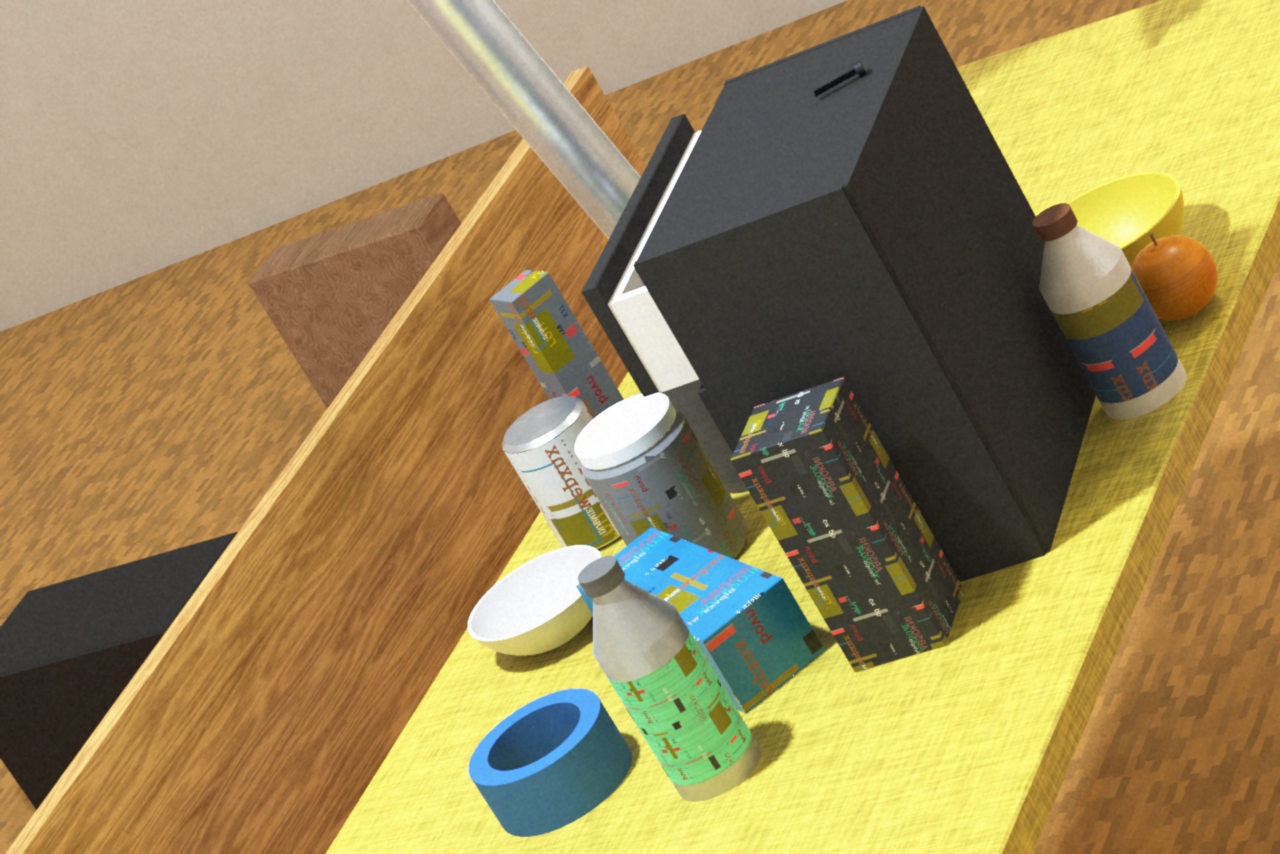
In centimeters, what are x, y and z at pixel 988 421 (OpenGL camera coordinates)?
(24.3, 0.4, -274.3)

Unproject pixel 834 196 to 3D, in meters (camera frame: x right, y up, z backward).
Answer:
(0.131, 0.155, -2.655)

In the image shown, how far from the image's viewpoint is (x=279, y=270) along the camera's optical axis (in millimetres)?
5874

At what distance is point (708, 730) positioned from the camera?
269.4 centimetres

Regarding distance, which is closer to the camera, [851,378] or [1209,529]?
[851,378]

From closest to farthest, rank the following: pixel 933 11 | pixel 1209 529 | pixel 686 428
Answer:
1. pixel 686 428
2. pixel 1209 529
3. pixel 933 11

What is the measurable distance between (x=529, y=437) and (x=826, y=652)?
41.0 centimetres

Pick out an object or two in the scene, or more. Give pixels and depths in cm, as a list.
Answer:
- can (559, 471): 311.7 cm

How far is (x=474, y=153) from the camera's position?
6764 mm

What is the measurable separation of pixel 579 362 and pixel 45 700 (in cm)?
200.0

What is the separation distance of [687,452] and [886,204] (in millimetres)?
354

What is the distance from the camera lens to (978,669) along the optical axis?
105.45 inches

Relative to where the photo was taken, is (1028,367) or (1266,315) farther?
(1266,315)

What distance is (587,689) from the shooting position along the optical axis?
2838 mm

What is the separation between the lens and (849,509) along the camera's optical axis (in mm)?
2688

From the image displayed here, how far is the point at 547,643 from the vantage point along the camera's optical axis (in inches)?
118.61

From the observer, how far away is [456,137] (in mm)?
6797

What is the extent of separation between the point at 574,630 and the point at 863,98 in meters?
0.502
